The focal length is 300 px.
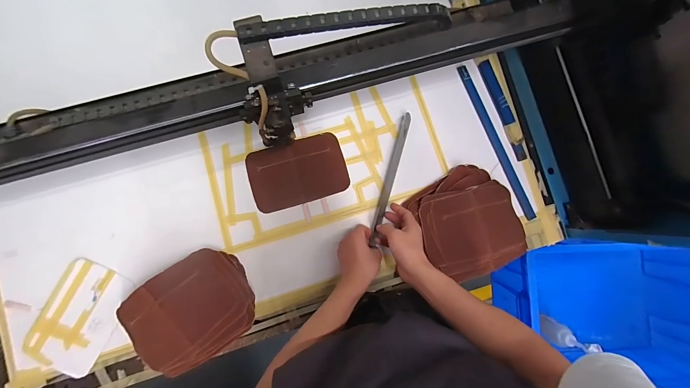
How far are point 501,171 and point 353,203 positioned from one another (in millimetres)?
324

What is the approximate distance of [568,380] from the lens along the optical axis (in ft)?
1.003

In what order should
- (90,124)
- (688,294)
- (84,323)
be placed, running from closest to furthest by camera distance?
(90,124)
(84,323)
(688,294)

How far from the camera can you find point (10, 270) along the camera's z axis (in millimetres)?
550

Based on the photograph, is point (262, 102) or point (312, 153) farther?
point (312, 153)

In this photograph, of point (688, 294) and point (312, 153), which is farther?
point (688, 294)

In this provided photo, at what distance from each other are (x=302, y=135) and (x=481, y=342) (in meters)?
0.475

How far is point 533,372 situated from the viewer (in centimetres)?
36.4

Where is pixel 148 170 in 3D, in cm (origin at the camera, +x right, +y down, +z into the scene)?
(-38.6, -4.6, 58.2)

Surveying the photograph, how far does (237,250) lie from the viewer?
58.6cm

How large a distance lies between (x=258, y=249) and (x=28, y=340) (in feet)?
1.400

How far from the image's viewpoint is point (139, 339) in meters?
0.519

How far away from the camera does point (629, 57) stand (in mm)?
553

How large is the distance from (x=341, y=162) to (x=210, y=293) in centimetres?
35.2

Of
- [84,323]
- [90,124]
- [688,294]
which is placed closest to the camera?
[90,124]

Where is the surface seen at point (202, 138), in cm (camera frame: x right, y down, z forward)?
(-28.8, -11.1, 59.7)

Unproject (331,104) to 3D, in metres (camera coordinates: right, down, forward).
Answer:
(-0.029, -0.189, 0.624)

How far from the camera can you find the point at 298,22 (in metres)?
0.402

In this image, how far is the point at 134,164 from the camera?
0.576 metres

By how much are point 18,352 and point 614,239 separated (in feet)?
3.559

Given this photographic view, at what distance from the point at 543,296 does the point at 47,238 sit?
1.195 metres

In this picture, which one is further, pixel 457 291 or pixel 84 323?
pixel 84 323

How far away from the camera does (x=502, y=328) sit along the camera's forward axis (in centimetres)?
40.3
